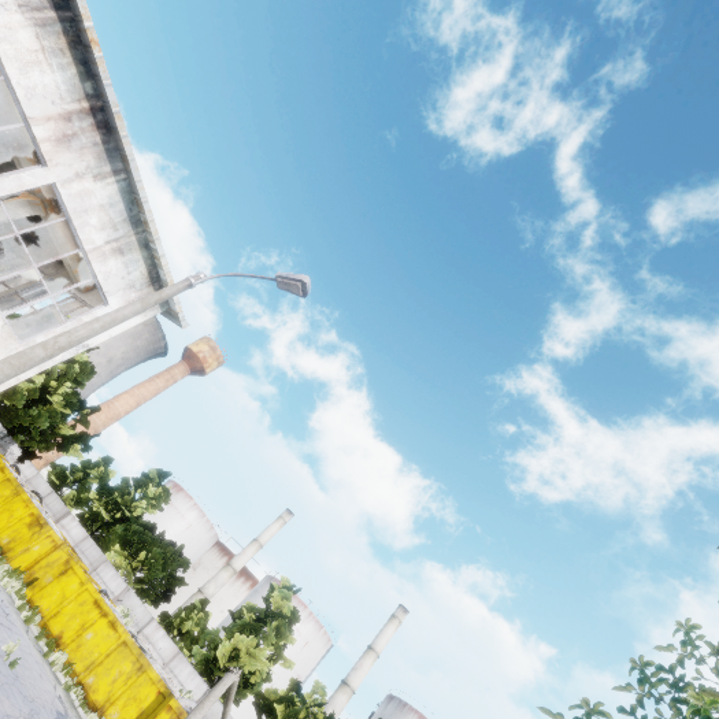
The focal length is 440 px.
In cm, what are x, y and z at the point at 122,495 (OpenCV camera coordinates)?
(-2094, 1200, 3694)

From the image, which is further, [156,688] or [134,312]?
[156,688]

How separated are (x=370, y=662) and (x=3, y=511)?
43914 millimetres

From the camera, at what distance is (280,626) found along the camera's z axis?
2799 centimetres

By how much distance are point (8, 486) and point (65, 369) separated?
30.2ft

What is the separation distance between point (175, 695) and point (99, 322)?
18.4 m

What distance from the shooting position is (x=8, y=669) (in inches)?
505

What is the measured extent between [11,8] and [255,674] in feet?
105

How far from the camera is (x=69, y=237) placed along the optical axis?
14.4 meters

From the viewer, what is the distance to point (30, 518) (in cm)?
2370

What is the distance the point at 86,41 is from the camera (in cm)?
1043

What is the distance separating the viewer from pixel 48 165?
35.8 feet

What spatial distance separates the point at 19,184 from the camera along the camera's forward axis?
416 inches

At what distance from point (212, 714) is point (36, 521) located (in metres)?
14.6

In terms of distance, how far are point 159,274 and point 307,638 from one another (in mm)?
54427

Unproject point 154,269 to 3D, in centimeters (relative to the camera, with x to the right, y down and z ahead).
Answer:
(-679, -292, 1422)

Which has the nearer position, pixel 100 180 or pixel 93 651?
pixel 100 180

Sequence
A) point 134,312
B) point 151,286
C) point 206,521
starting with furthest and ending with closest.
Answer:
point 206,521
point 151,286
point 134,312

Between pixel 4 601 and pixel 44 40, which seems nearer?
pixel 44 40

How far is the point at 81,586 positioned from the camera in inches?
821

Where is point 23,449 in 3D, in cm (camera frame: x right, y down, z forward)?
(-2856, 774, 3543)

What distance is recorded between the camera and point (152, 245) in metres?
13.7

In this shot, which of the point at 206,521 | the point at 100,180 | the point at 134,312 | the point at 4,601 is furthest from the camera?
the point at 206,521
